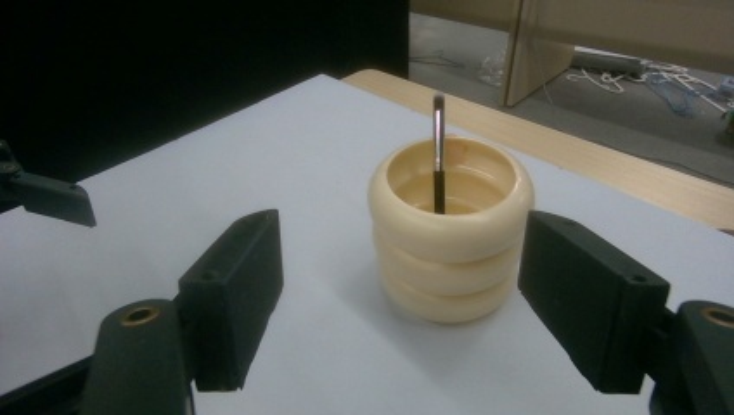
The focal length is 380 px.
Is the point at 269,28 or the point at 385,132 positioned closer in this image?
the point at 385,132

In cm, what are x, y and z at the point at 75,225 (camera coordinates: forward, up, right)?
(38.0, -1.9, -29.7)

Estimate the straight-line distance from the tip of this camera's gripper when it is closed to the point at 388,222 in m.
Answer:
0.112

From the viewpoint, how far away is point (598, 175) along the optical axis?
1.317 ft

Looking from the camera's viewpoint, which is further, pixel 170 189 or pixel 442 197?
pixel 170 189

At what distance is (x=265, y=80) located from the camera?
1.014m

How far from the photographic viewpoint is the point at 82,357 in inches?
10.75

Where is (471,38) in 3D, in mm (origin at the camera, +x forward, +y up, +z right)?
(2408, 1082, 676)

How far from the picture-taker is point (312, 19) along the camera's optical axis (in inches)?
41.28

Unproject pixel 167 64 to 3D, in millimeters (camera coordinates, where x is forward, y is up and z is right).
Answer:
(821, 313, -438)

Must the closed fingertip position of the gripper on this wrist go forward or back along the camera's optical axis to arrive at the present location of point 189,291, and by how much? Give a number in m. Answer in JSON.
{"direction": "back", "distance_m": 0.047}

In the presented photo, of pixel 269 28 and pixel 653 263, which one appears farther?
pixel 269 28

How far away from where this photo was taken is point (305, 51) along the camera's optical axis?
1.073 meters

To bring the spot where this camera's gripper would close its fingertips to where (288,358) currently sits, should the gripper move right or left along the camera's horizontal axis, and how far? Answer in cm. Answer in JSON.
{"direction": "left", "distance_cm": 6.3}

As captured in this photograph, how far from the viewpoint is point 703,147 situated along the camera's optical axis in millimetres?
1464

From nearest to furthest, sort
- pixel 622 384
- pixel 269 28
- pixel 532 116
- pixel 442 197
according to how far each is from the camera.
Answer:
pixel 622 384
pixel 442 197
pixel 269 28
pixel 532 116

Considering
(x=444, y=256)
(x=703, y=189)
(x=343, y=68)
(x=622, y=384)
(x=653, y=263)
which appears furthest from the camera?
(x=343, y=68)

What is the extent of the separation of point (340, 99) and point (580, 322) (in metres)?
0.495

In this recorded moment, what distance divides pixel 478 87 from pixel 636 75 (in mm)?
814

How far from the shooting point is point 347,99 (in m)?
0.532

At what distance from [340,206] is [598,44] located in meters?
1.497

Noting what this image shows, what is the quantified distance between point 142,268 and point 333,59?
0.978 m

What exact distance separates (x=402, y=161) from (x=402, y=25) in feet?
4.057

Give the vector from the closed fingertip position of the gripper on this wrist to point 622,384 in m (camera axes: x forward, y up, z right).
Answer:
(-0.040, -0.028, 0.041)

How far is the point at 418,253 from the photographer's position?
222 mm

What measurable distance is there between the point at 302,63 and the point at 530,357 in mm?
1025

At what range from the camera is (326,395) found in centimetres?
23.8
